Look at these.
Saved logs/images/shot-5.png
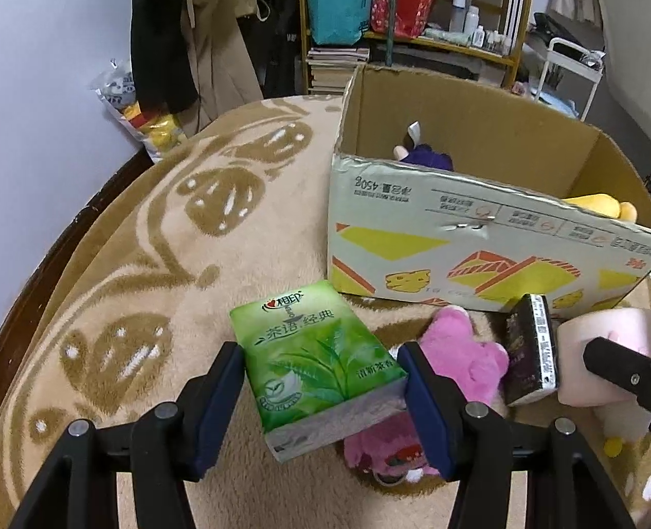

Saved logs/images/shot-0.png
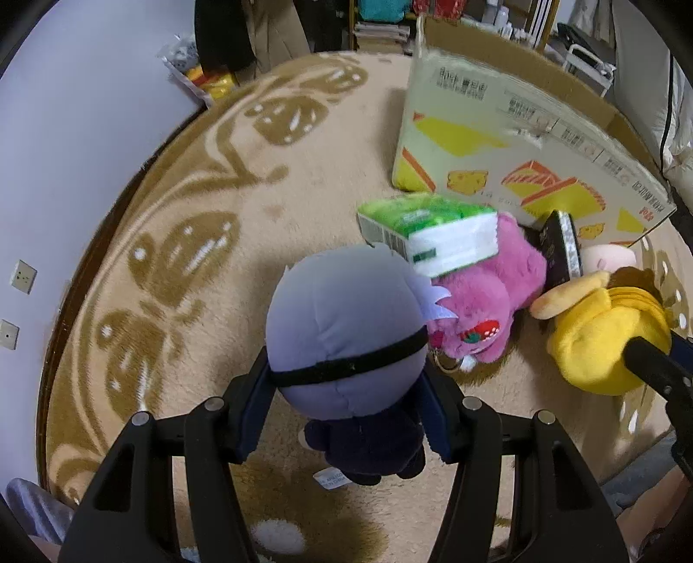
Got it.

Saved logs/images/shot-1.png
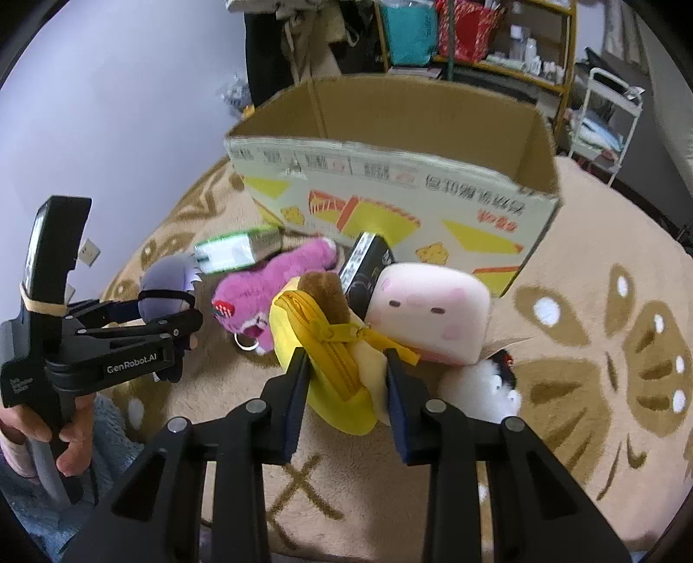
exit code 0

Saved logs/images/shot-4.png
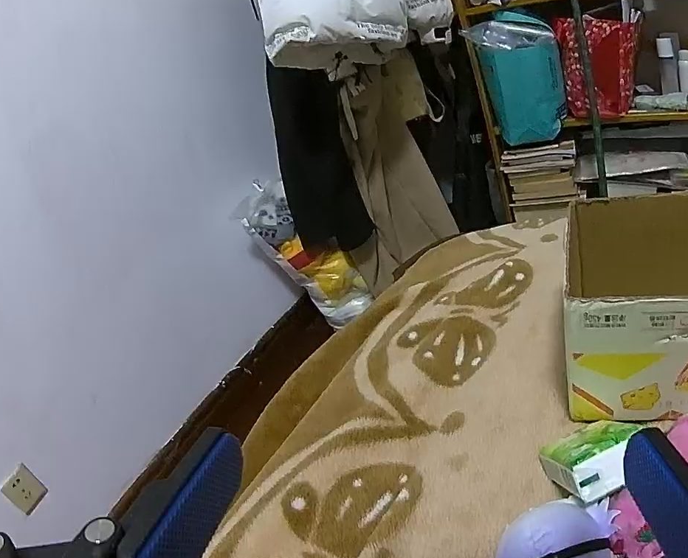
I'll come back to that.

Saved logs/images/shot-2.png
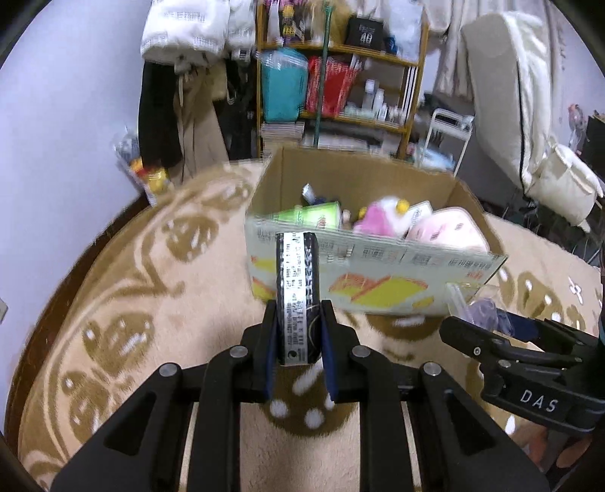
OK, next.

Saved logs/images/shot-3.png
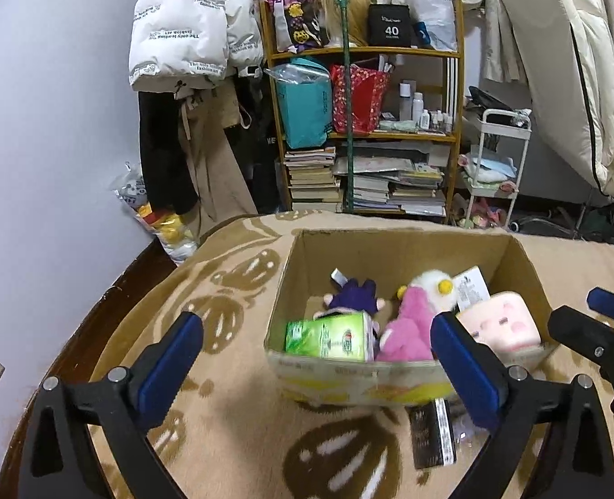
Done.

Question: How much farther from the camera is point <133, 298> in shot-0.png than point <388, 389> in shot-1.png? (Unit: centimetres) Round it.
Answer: 7 centimetres

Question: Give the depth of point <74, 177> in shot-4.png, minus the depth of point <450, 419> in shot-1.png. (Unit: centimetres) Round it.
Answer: 82 centimetres

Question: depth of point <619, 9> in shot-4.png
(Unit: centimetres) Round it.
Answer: approximately 77 centimetres

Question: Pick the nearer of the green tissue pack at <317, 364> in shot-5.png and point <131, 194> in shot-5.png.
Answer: the green tissue pack at <317, 364> in shot-5.png

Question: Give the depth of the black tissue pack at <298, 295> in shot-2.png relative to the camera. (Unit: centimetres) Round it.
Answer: approximately 10 centimetres

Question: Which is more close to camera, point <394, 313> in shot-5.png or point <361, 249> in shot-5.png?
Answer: point <361, 249> in shot-5.png

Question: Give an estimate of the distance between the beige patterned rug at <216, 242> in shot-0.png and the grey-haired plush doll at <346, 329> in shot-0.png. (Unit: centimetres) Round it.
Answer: approximately 16 centimetres

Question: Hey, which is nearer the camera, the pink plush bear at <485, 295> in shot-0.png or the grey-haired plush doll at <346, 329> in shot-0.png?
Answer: the grey-haired plush doll

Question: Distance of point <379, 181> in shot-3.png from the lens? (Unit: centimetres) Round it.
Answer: approximately 106 centimetres

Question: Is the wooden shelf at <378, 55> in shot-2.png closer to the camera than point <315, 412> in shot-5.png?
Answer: no

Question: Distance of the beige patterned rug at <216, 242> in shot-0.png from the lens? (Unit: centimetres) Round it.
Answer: approximately 19 centimetres

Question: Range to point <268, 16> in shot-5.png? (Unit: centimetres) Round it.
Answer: approximately 81 centimetres

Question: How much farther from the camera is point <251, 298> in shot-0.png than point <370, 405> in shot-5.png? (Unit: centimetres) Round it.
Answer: 7 centimetres

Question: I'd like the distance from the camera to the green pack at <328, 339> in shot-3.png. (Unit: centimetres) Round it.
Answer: approximately 22 centimetres

